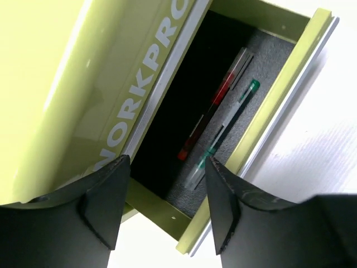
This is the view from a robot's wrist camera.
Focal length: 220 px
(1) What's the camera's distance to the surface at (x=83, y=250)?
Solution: The depth is 7.7 cm.
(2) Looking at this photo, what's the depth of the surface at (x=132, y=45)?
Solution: Estimated at 10.9 cm.
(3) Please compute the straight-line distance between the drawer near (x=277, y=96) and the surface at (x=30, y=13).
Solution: Around 17.1 cm.
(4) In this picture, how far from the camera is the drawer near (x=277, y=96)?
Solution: Roughly 17.7 cm from the viewpoint.
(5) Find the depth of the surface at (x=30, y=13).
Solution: About 9.8 cm from the camera.
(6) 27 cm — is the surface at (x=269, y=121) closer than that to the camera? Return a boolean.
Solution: true
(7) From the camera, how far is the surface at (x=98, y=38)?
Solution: About 9.4 cm.
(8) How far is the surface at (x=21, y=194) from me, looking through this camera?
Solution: It's 10.6 cm away.
